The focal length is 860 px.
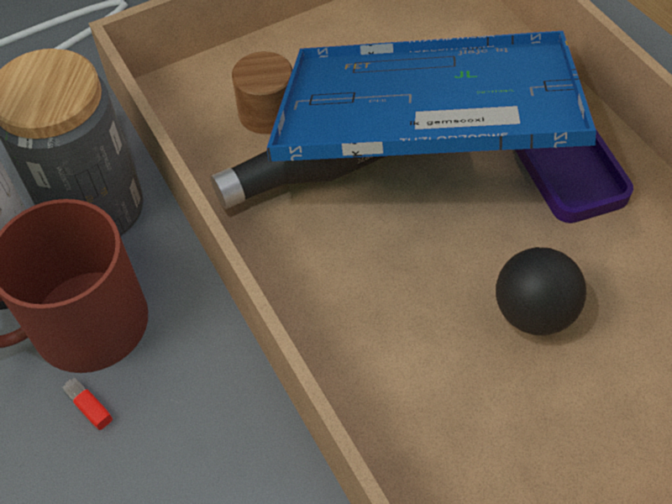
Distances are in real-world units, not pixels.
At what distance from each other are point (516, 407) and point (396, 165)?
9.59 inches

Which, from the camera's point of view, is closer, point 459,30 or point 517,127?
point 517,127

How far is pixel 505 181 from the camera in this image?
74.7 cm

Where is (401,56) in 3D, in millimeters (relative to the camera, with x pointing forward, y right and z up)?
(759, 58, 173)

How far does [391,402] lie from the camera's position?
0.635m

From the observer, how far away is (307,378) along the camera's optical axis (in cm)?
56.8

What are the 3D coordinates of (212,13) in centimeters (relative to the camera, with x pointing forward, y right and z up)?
(81.5, -11.8, 22.7)

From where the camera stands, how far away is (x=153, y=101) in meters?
0.809

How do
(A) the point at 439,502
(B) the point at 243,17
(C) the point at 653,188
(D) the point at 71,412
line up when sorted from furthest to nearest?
(B) the point at 243,17 > (C) the point at 653,188 > (D) the point at 71,412 > (A) the point at 439,502

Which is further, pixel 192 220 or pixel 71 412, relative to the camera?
pixel 192 220

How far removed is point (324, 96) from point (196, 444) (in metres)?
0.296

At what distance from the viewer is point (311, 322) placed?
67.4 cm

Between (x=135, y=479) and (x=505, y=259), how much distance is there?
334mm

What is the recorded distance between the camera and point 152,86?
820 millimetres

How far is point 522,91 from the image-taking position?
67.4 cm

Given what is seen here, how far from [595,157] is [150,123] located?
38.4 centimetres

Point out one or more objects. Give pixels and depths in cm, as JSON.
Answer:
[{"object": "tray", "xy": [578, 180], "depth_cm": 74.3}, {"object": "jar", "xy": [66, 133], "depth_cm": 61.5}, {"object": "plug", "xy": [87, 404], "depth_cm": 62.8}]

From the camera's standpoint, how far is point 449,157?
0.764 metres
